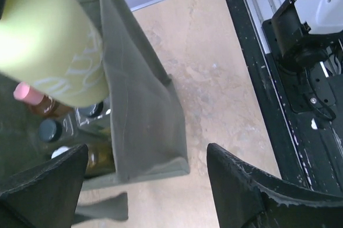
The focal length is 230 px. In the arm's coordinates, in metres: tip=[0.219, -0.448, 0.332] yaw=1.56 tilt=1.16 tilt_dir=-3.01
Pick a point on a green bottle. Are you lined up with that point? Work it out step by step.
Green bottle: pixel (45, 46)
Where the gripper would land if lowered straight down: (206, 170)
Error right in the image ≈ -0.053 m
Error up in the image ≈ 0.061 m
Image right, in the arm's axes = (cos(yaw), sin(yaw)) = (cos(1.56), sin(1.56)) = (0.011, 1.000)
Image up, in the arm's axes = (-sin(yaw), cos(yaw)) = (-1.000, 0.011)
Move = error right · image right + error up · image up = -0.053 · (0.011, 1.000) + 0.061 · (-1.000, 0.011) = (-0.062, -0.052) m
Target = tip + move = (0.219, -0.448) + (-0.062, -0.052) = (0.157, -0.500) m
Length of the move = √((-0.062)² + (-0.052)²) = 0.081 m
Lined up (within 0.02 m)? 0.081 ≥ 0.02, so no
